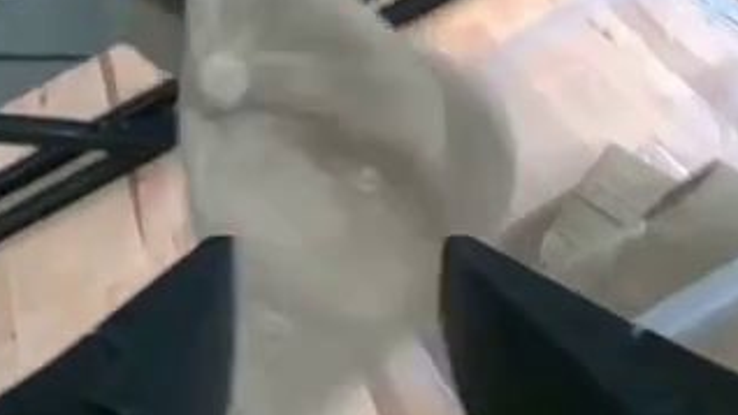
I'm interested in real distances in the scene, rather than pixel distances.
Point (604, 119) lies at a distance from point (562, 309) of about 53.1 centimeters.
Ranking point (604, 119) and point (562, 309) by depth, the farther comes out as point (604, 119).
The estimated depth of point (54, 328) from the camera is 62.6 centimeters.
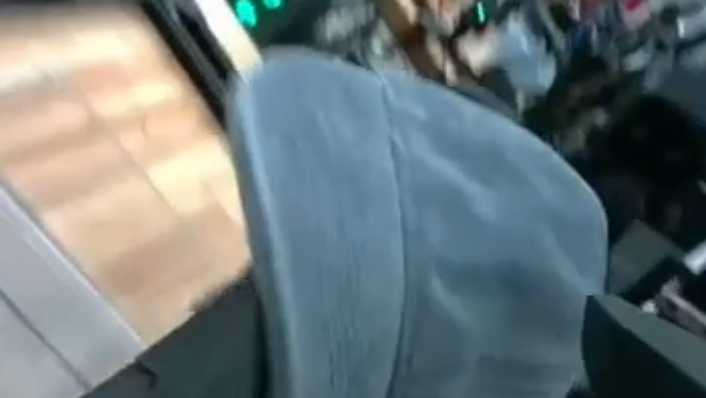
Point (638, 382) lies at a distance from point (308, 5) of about 206.2 centimeters.
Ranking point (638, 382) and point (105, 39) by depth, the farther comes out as point (105, 39).
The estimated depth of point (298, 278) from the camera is 9.7 centimeters.
